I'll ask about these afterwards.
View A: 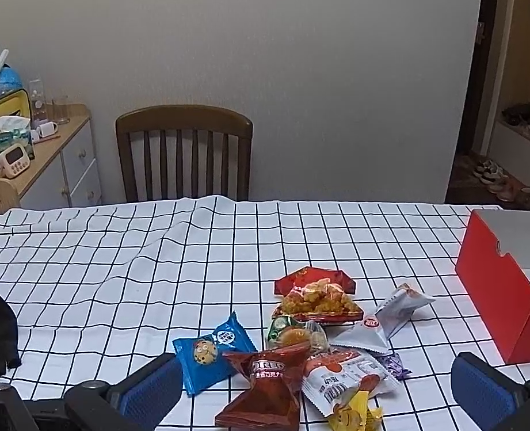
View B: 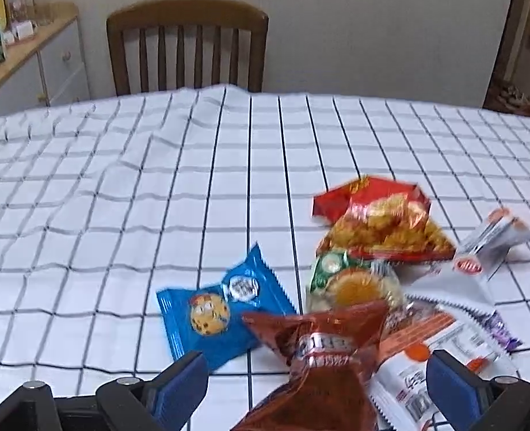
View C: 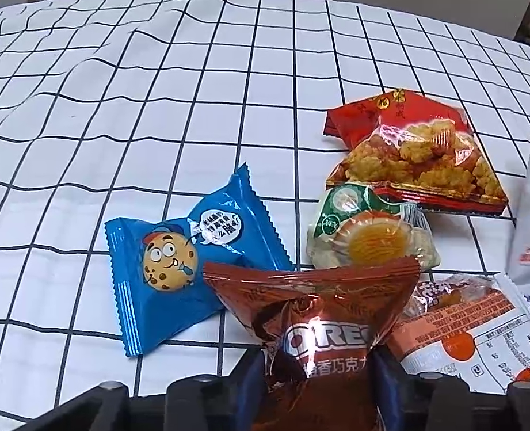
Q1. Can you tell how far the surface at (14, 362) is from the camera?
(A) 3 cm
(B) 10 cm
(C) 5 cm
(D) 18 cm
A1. D

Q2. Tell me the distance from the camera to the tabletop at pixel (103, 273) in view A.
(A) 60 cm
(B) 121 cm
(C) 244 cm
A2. A

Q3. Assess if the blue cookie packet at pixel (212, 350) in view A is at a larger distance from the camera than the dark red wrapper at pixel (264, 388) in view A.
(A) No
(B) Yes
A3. B

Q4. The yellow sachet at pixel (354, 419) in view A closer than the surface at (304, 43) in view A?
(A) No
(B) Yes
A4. B

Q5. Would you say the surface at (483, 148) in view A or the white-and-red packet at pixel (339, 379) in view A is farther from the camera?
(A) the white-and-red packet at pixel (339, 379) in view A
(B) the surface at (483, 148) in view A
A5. B

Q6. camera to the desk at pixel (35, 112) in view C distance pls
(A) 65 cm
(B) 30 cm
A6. B

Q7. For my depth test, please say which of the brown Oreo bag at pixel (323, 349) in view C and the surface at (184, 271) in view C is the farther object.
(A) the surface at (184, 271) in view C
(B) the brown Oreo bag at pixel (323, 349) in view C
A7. A

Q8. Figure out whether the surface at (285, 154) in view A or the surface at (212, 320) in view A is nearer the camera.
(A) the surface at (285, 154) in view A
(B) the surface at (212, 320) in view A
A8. B

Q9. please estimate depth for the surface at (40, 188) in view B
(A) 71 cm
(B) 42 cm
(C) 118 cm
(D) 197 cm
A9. B

